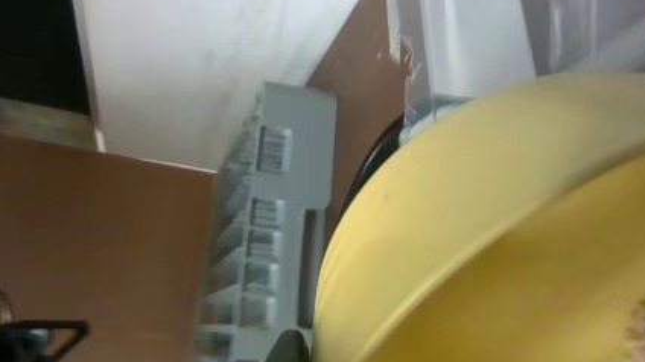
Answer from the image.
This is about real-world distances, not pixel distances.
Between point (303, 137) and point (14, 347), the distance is 15.4 inches.
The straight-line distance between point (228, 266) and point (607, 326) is 32.4 inches.
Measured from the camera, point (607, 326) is 4.8 inches away.
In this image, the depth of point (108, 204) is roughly 44.0 inches.
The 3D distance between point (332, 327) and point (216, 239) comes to 38.4 inches.
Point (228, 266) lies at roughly 35.4 inches from the camera.
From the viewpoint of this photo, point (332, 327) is 3.1 inches away.
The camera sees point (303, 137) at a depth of 25.5 inches.
